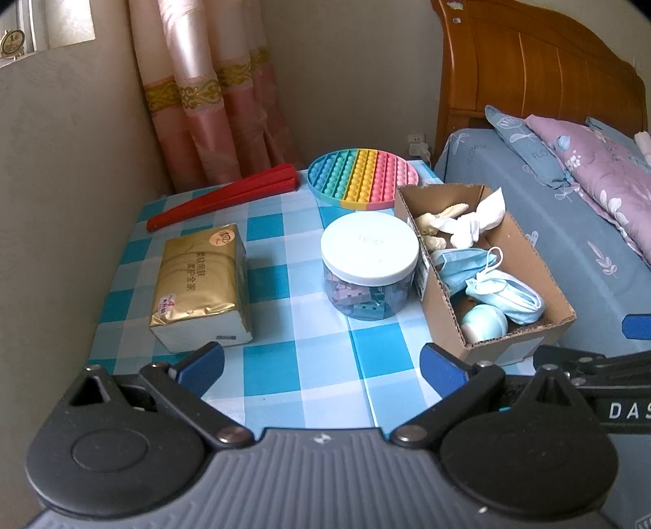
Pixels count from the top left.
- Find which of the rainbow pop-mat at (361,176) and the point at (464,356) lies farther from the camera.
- The rainbow pop-mat at (361,176)
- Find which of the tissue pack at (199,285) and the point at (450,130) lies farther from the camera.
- The point at (450,130)
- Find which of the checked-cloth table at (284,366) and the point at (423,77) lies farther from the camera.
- The point at (423,77)
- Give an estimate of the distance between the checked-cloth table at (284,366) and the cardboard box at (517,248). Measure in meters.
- 0.295 meters
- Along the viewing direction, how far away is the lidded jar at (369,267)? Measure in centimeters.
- 27.5 centimeters
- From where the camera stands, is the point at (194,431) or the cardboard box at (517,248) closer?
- The point at (194,431)
